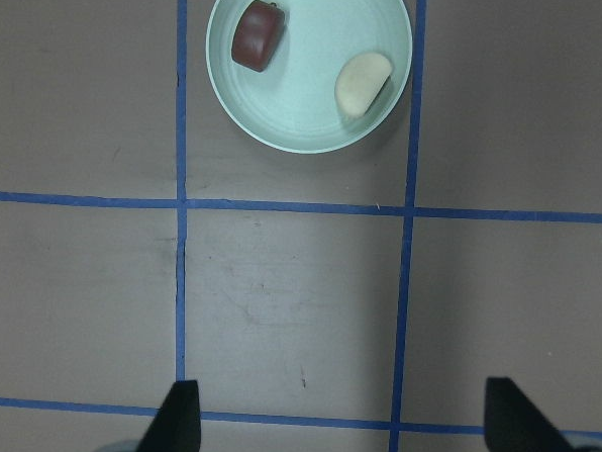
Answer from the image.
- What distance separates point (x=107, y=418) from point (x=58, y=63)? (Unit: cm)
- 39.3 cm
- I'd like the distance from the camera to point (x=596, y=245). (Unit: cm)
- 48.3 cm
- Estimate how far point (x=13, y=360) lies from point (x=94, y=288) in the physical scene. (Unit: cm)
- 13.1 cm
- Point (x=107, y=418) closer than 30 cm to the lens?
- nope
